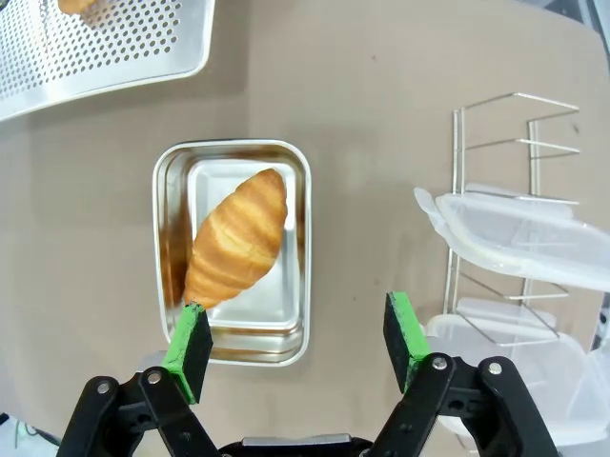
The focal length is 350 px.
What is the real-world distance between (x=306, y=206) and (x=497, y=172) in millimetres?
190

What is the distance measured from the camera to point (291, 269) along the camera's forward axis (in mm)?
324

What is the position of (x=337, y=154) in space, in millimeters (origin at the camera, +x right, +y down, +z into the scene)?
(26, -73, 311)

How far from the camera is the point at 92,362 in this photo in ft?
1.160

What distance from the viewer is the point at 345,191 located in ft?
1.029

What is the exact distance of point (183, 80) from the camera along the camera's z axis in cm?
31.3

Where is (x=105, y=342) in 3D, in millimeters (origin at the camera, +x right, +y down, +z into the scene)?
(-242, 128, 349)

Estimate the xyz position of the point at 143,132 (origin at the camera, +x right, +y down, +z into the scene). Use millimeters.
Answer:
(-172, -106, 322)

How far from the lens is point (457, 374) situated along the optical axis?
92mm

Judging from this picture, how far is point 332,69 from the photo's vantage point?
0.303 metres

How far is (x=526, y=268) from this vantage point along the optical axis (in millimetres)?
163

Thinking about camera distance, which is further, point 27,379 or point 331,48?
point 27,379

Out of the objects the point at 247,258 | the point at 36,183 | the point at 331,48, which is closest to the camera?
the point at 247,258

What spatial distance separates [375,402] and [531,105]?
35.5 cm

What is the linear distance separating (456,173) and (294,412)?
11.70 inches

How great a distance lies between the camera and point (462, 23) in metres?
0.288

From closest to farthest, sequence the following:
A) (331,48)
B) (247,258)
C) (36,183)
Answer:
(247,258), (331,48), (36,183)

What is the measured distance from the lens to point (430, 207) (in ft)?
0.989

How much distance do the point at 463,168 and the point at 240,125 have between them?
0.707ft

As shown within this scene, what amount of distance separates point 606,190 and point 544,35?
0.630 ft

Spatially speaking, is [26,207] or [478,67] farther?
[26,207]

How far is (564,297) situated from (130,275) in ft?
1.572

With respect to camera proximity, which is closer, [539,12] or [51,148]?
[539,12]
